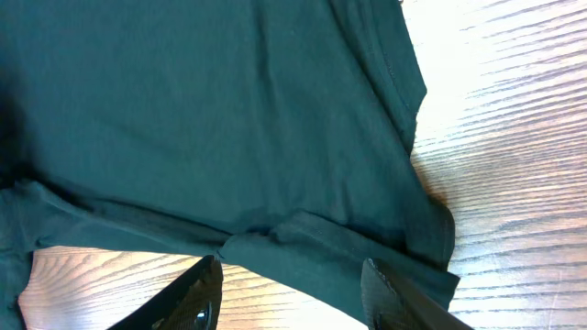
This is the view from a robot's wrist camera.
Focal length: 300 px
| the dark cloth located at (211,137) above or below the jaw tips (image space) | above |
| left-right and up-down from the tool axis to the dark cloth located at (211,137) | 3.1 inches to the left, 1.1 inches down |
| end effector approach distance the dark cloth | 8.0 inches |
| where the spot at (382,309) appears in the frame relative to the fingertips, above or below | below |
